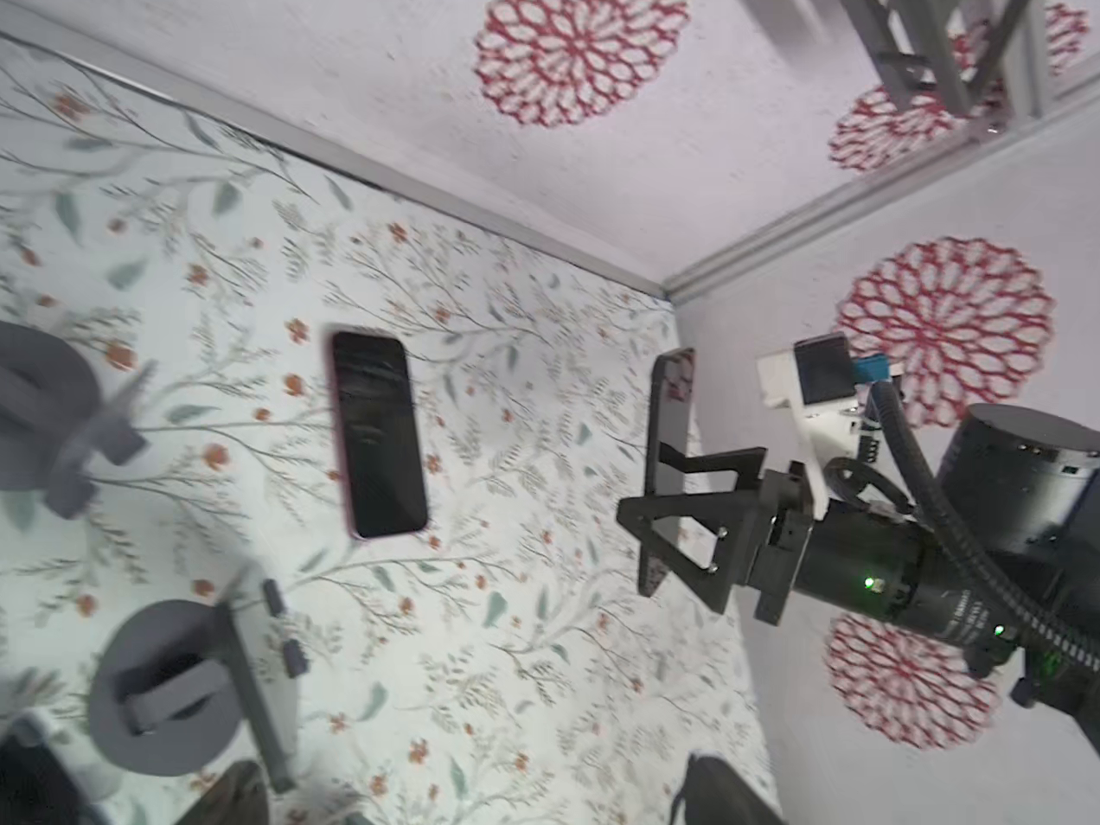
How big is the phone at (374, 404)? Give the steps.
Real size ≈ 14.4 cm
Edges: (365, 333), (391, 535)
Apparent size = √((391 - 365)² + (535 - 333)²) = 204 px
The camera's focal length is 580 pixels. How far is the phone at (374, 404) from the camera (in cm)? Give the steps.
Distance from the camera = focal length · real size / apparent size = 580 · 14.4 / 204 = 40.9 cm
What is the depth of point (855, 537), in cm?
31.7
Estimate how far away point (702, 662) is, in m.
0.693
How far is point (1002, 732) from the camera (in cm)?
63.9
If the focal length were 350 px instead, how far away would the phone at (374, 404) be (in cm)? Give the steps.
Distance from the camera = focal length · real size / apparent size = 350 · 14.4 / 204 = 24.7 cm
